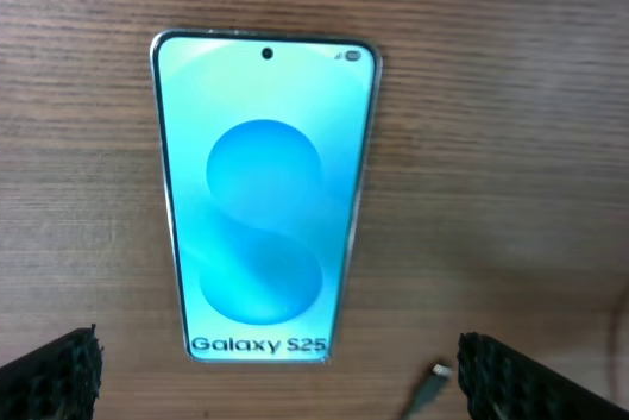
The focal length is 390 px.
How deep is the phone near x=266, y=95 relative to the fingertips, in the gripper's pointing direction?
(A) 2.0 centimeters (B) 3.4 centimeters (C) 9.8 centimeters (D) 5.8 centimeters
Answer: D
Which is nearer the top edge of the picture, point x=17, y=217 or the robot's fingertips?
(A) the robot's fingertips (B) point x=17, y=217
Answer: B
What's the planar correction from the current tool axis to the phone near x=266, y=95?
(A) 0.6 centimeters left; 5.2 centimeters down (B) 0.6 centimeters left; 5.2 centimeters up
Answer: B
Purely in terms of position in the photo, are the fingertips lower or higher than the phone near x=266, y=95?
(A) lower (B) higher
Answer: A
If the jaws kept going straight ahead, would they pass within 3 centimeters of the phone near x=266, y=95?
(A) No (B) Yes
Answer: A
